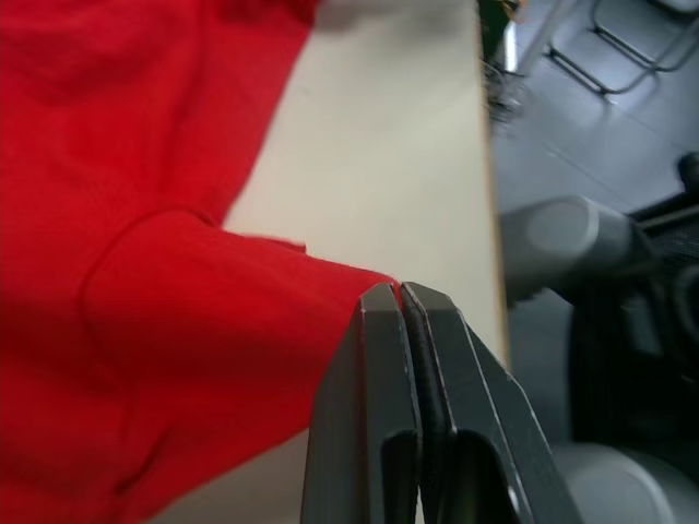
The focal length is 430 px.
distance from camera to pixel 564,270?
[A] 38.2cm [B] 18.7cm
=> [A]
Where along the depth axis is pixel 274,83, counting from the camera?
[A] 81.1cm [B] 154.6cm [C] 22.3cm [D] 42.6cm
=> [C]
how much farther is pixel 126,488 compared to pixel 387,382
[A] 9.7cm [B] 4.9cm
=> [B]
